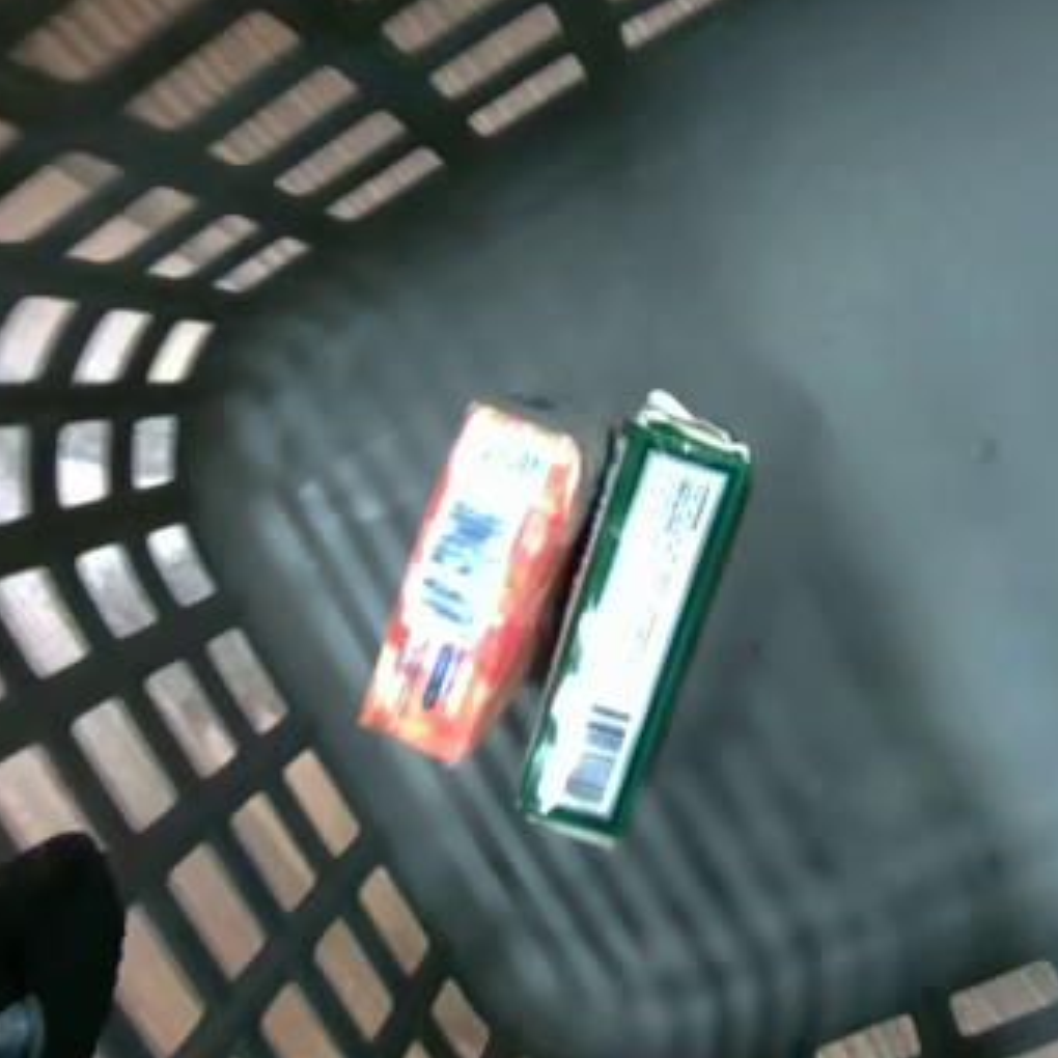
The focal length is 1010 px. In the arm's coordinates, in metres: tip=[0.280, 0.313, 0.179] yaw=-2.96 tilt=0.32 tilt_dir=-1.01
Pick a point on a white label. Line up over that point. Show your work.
White label: pixel (627, 630)
Spot straight below the gripper: (691, 600)
Offset right in the picture ≈ -0.015 m
Offset up in the picture ≈ -0.007 m
Picture right, in the arm's axes = (cos(yaw), sin(yaw)) = (cos(-2.96), sin(-2.96)) = (-0.984, -0.181)
Picture up, in the arm's axes = (-sin(yaw), cos(yaw)) = (0.181, -0.984)
Move = offset right × picture right + offset up × picture up = -0.015 × (-0.984, -0.181) + (-0.007) × (0.181, -0.984) = (0.013, 0.010) m
New position = tip + move = (0.280, 0.313) + (0.013, 0.010) = (0.293, 0.323) m
Distance to move = √(0.013² + 0.010²) = 0.016 m
Lined up before the move (within 0.02 m)? 0.016 < 0.02, so yes
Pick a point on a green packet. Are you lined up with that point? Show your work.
Green packet: pixel (673, 490)
Spot straight below the gripper: (691, 600)
Offset right in the picture ≈ -0.005 m
Offset up in the picture ≈ 0.023 m
Picture right, in the arm's axes = (cos(yaw), sin(yaw)) = (cos(-2.96), sin(-2.96)) = (-0.984, -0.181)
Picture up, in the arm's axes = (-sin(yaw), cos(yaw)) = (0.181, -0.984)
Move = offset right × picture right + offset up × picture up = -0.005 × (-0.984, -0.181) + 0.023 × (0.181, -0.984) = (0.009, -0.022) m
New position = tip + move = (0.280, 0.313) + (0.009, -0.022) = (0.289, 0.291) m
Distance to move = √(0.009² + (-0.022)²) = 0.024 m
Lined up (within 0.02 m)? 0.024 ≥ 0.02, so no
